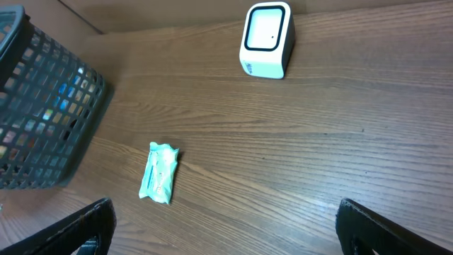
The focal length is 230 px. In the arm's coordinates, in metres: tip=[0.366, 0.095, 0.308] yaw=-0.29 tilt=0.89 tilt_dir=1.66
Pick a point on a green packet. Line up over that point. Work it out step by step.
Green packet: at (156, 188)
Spot straight below the gripper: (308, 215)
Offset right in the picture ≈ -0.297 m
Offset up in the picture ≈ 0.052 m
Picture right, in the arm's axes = (cos(yaw), sin(yaw)) = (cos(-0.29), sin(-0.29)) = (0.958, -0.286)
Picture up, in the arm's axes = (-sin(yaw), cos(yaw)) = (0.286, 0.958)
Move = offset right * picture right + offset up * picture up = -0.297 * (0.958, -0.286) + 0.052 * (0.286, 0.958) = (-0.270, 0.135) m
Goal = tip + move = (0.366, 0.095) + (-0.270, 0.135) = (0.096, 0.230) m
Length of the move = sqrt((-0.270)^2 + 0.135^2) = 0.302 m
Lined up before the move (within 0.02 m)? 0.302 >= 0.02, so no
